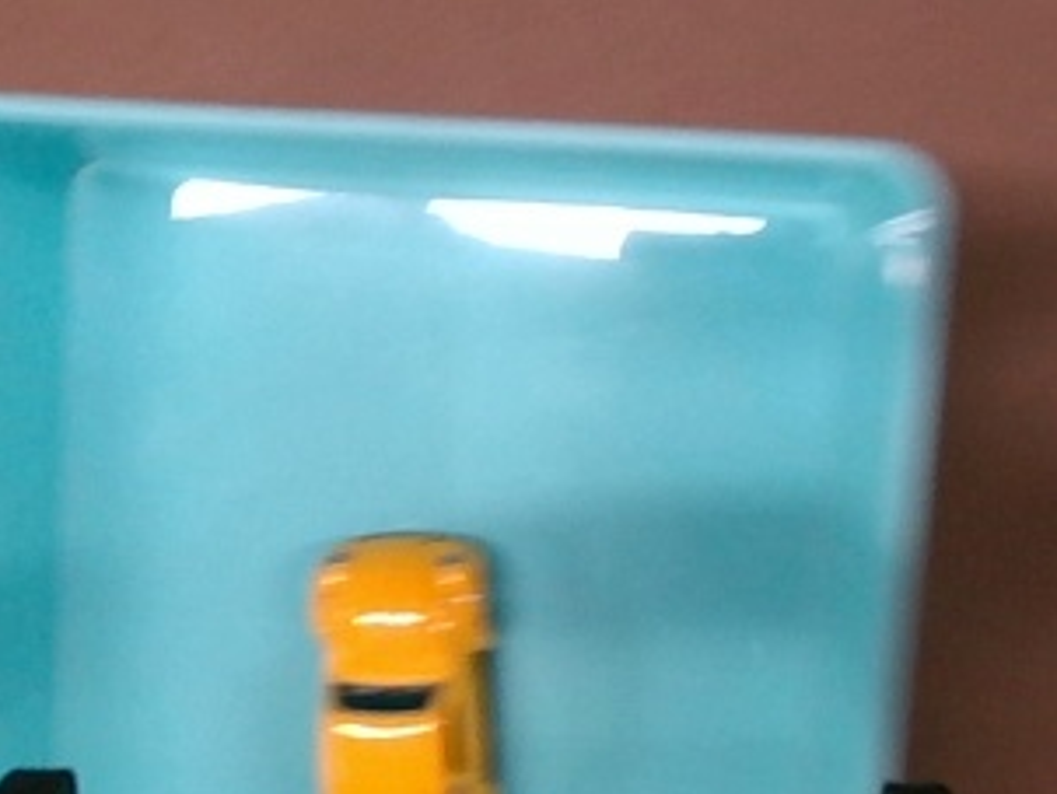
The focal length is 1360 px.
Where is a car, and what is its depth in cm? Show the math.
Location: (400, 722)
Opposite edges: (323, 725), (491, 719)
Size in the image = √((491 - 323)² + (725 - 719)²) = 168 px
Actual size ≈ 4.5 cm
Distance from the camera = focal length × actual size / size in the image = 1360 × 4.5 / 168 = 36.4 cm
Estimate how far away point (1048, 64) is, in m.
0.360
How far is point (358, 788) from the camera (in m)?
0.360
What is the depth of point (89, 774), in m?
0.406
